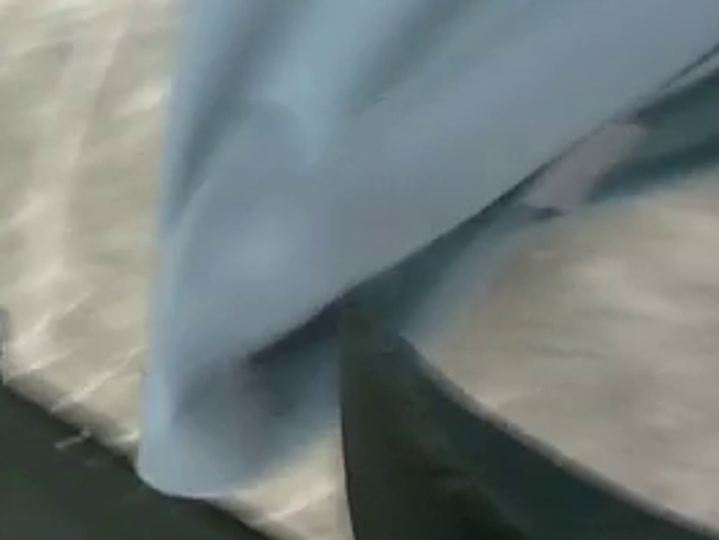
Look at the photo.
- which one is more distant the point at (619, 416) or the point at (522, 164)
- the point at (619, 416)
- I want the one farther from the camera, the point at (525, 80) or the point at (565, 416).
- the point at (565, 416)
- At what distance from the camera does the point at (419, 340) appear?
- 28.4 cm
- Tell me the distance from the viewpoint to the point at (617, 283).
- 29.5 cm
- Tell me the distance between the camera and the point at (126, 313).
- 32.6 cm
